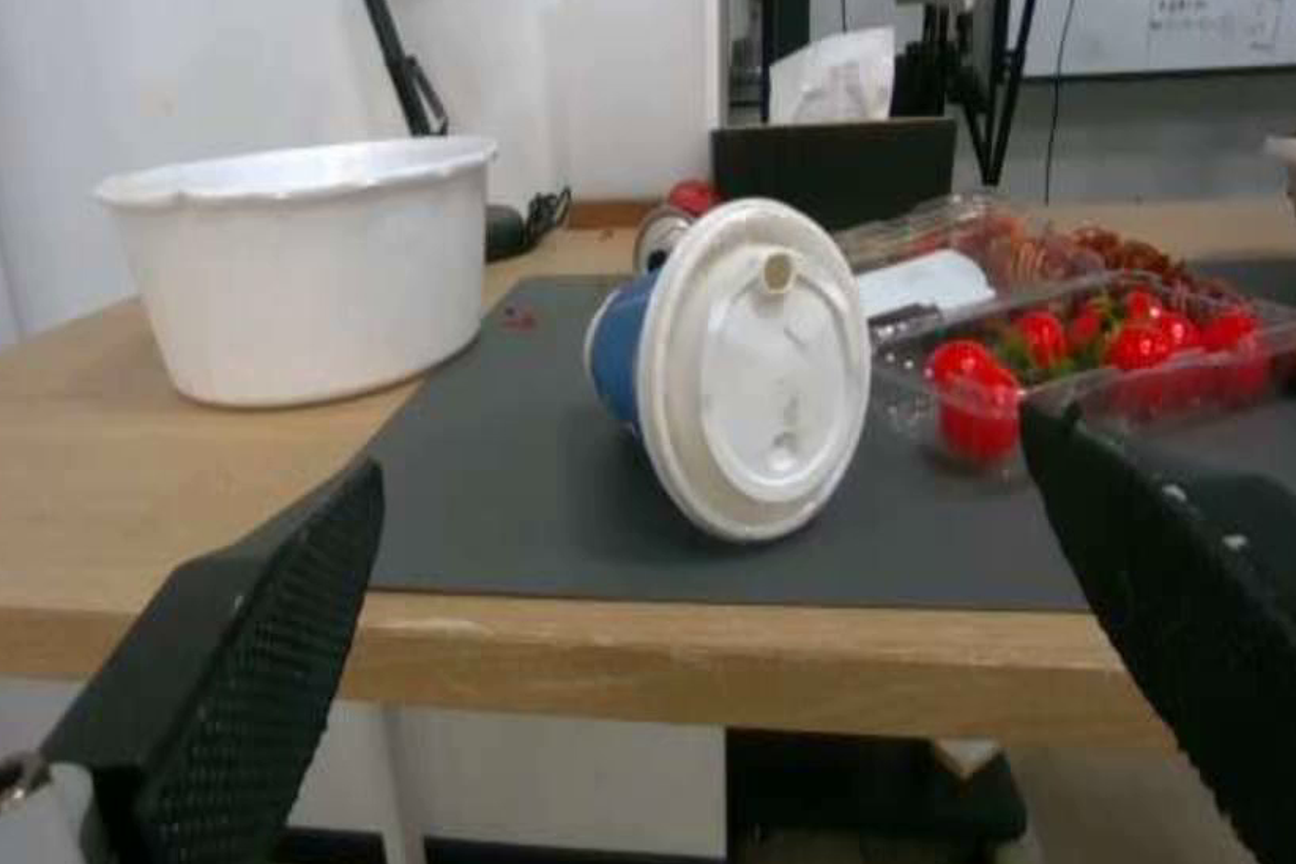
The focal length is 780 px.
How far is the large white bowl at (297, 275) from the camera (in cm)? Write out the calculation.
Actual size ≈ 18.4 cm
Edges: (139, 297), (484, 251)
Size in pixels = √((484 - 139)² + (297 - 251)²) = 348 px
Distance from the camera = focal length × actual size / size in pixels = 780 × 18.4 / 348 = 41.2 cm
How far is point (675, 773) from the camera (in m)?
1.09
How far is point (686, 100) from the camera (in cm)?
78.9
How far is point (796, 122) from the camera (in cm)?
76.9
